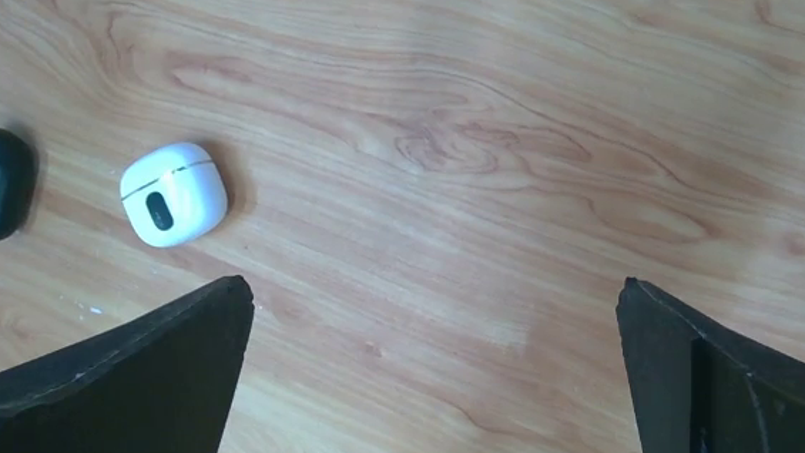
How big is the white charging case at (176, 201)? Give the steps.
Actual span ≈ 4.4 cm
Endpoints: (152, 152), (194, 238)
Span in pixels = √((194 − 152)² + (238 − 152)²) = 96 px
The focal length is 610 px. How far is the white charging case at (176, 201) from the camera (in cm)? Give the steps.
Depth = focal length × actual span / span in pixels = 610 × 4.4 / 96 = 28.0 cm
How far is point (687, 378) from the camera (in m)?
0.102
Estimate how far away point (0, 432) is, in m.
0.069
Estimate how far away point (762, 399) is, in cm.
7.7
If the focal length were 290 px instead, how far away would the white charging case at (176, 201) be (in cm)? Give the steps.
Depth = focal length × actual span / span in pixels = 290 × 4.4 / 96 = 13.3 cm
